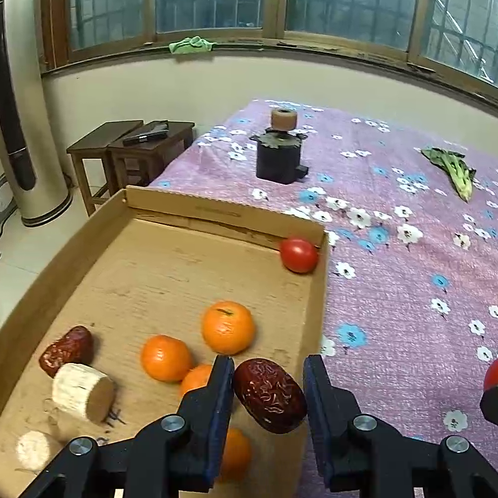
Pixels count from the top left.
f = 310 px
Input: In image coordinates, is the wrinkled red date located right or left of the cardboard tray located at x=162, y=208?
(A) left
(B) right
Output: B
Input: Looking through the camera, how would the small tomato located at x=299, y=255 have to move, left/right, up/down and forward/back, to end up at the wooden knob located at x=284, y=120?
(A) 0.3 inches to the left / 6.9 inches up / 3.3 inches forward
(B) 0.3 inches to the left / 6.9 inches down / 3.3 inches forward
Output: A
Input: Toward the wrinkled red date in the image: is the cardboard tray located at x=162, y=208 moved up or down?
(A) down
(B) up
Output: A
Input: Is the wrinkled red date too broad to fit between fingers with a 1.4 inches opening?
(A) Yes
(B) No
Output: B
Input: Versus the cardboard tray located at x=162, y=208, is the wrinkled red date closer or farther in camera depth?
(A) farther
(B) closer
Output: B
